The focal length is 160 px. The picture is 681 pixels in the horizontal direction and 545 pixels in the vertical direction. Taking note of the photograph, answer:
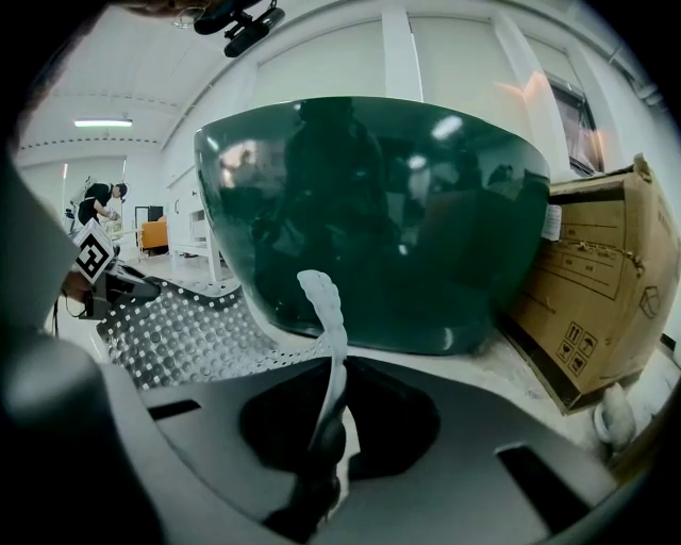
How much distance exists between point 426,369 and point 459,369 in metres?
0.091

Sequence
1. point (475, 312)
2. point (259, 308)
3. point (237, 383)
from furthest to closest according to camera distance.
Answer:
1. point (259, 308)
2. point (475, 312)
3. point (237, 383)

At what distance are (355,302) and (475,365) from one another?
1.205 feet

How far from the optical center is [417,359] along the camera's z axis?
0.365 metres

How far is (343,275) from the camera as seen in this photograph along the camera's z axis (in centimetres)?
31.8

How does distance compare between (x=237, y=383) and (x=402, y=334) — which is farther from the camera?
(x=402, y=334)

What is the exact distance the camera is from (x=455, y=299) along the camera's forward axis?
0.944 feet

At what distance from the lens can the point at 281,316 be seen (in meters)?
0.443

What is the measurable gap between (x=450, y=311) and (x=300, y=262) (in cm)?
33.5

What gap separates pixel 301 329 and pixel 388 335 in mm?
239

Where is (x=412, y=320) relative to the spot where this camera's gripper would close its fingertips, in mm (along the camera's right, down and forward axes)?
(162, 44, 224)

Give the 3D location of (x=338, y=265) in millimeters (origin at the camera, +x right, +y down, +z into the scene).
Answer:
(-5, -21, 311)

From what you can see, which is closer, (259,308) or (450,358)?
(450,358)

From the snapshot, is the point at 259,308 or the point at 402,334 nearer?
the point at 402,334

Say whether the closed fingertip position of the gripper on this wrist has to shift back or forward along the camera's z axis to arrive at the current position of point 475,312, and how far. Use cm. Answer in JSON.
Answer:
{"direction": "forward", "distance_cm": 18.7}

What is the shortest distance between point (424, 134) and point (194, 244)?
52.96 inches

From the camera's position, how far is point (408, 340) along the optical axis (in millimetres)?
360

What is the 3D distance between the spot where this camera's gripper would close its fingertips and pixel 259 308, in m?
0.442

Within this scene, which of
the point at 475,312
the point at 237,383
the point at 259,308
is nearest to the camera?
the point at 237,383

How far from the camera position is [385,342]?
37.8 cm

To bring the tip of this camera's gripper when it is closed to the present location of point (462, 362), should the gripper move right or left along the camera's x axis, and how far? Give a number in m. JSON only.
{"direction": "right", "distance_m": 0.325}

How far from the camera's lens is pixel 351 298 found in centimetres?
34.0

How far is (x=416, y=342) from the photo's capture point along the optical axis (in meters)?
0.358

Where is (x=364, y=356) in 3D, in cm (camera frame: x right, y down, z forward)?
(5.7, 20.1, 38.2)

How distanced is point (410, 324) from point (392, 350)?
0.107 meters

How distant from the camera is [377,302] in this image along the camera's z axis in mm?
330

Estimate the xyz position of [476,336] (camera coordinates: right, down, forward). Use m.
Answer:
(0.344, 0.154, 0.328)
